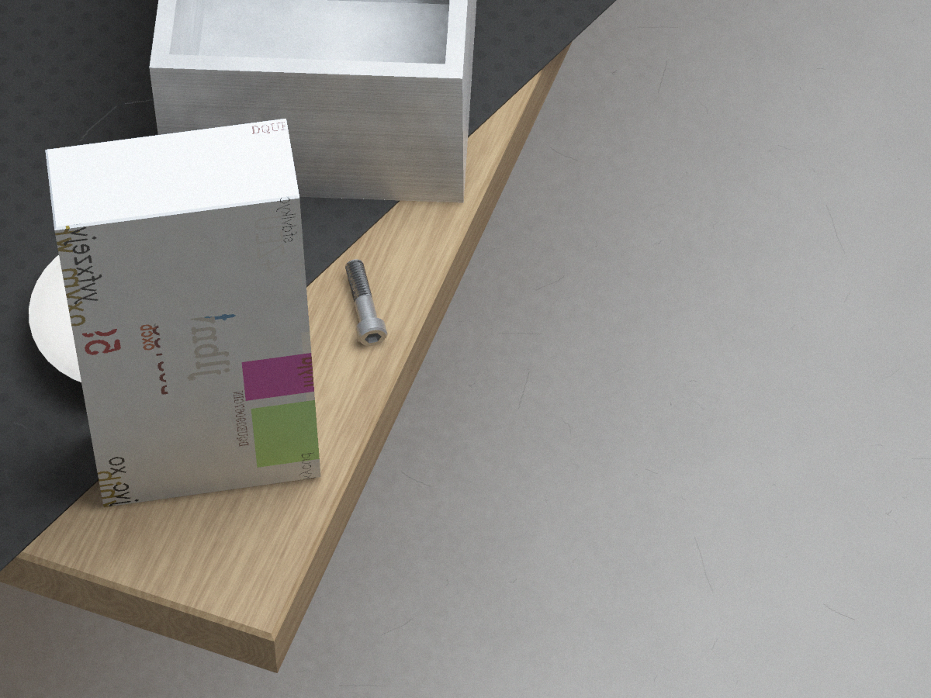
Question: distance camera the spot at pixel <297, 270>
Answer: 4.0 feet

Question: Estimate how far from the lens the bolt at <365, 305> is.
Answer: 4.5 feet

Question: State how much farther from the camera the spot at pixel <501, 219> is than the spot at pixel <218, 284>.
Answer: 3.2 feet

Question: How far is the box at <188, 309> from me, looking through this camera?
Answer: 4.0 feet

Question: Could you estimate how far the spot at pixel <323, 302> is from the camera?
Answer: 4.5 feet

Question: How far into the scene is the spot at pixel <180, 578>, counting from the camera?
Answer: 4.3 feet

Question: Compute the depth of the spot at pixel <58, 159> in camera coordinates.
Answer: 3.9 feet

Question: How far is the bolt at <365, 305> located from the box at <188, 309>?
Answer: 0.5 feet

